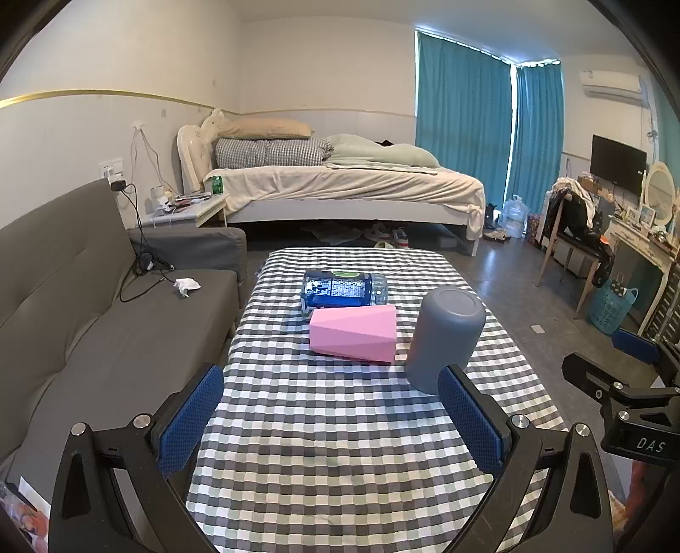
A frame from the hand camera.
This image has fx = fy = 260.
The width across the pink faceted cup near (353, 334) works out to 5.9 cm.
In camera coordinates, the bed near (340, 187) has a depth of 157.7 cm.
At its longest, the pink faceted cup near (353, 334) measures roughly 9.5 cm.
